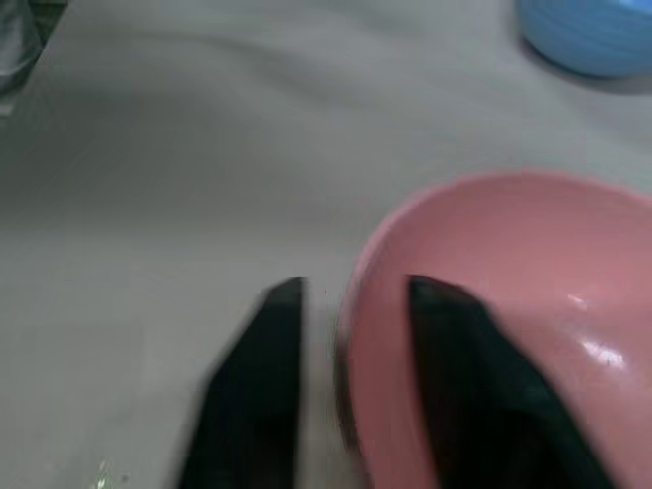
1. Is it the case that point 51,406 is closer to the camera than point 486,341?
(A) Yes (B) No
(B) No
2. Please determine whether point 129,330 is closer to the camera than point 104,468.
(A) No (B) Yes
(A) No
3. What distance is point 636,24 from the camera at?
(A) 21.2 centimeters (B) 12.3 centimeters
(A) 21.2 centimeters
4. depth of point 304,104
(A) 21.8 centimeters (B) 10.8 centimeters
(A) 21.8 centimeters
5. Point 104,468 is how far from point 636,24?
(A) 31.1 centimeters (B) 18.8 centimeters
(A) 31.1 centimeters
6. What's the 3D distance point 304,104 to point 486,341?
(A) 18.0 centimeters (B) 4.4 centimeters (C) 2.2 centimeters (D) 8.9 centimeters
(A) 18.0 centimeters
